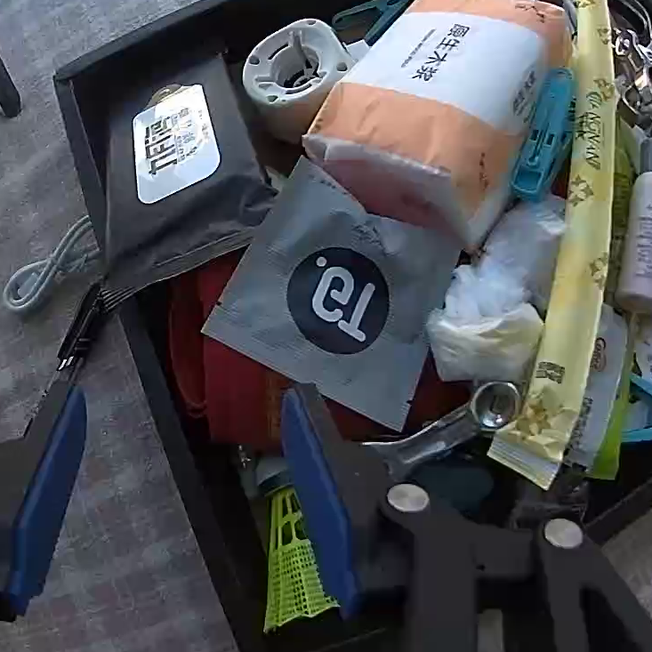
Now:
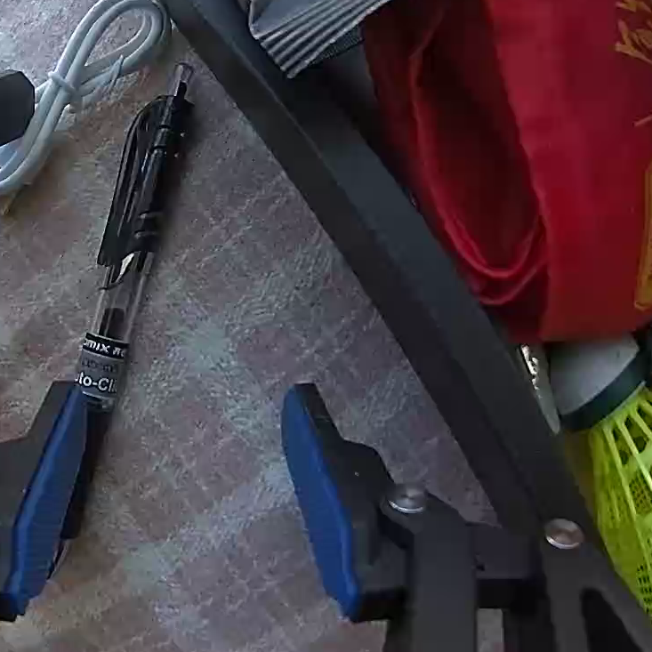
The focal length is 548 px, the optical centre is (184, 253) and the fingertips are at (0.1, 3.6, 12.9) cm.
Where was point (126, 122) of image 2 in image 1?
[87, 286]
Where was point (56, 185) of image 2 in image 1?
[49, 311]
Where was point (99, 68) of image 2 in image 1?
[76, 256]
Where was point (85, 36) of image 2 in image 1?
[70, 237]
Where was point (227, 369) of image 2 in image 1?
[108, 421]
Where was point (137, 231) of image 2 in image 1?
[75, 347]
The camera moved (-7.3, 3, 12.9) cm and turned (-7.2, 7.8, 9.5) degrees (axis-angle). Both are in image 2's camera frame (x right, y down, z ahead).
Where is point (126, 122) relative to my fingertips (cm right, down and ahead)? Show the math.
Same point in image 1: (87, 286)
Lens distortion: small
With the camera's turn undone = (87, 286) rotated by (7.2, -7.8, -9.5) degrees = (9, 240)
Parallax in y = 240 − 122 = 118 px
Pixels from centre = 240 − 253 = -13 px
Depth = (focal length × move down − pixels from centre × move ahead) / parallax = (548 × 3 − (-13) × 12.9) / 118 = (1644 − (-167.7)) / 118 = 1811.7 / 118 = 15.4 cm
Right of the camera = (x − centre x) × depth / focal length = (126 − 184) × 15.4 / 548 = -1.6 cm
Down from the camera = (y − centre y) × depth / focal length = (122 − 253) × 15.4 / 548 = -3.7 cm
From the fingertips = (right, down, depth) − fingertips = (-1.6, -3.7, 15.4) − (0.1, 3.6, 12.9) = (-1.7, -7.3, 2.5) cm
Between the fingers? no
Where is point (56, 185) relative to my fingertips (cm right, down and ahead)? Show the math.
Same point in image 1: (49, 311)
Lens distortion: small
With the camera's turn undone = (49, 311) rotated by (7.2, -7.8, -9.5) degrees = (-25, 272)
Parallax in y = 272 − 185 = 87 px
Pixels from centre = 272 − 253 = 19 px
Depth = (focal length × move down − pixels from centre × move ahead) / parallax = (548 × 3 − 19 × 12.9) / 87 = (1644 − 245.1) / 87 = 1398.9 / 87 = 16.1 cm
Right of the camera ≈ -3.9 cm
Down from the camera ≈ -2.1 cm
From the fingertips = (right, down, depth) − fingertips = (-3.9, -2.1, 16.1) − (0.1, 3.6, 12.9) = (-4.0, -5.7, 3.2) cm
Between the fingers? no
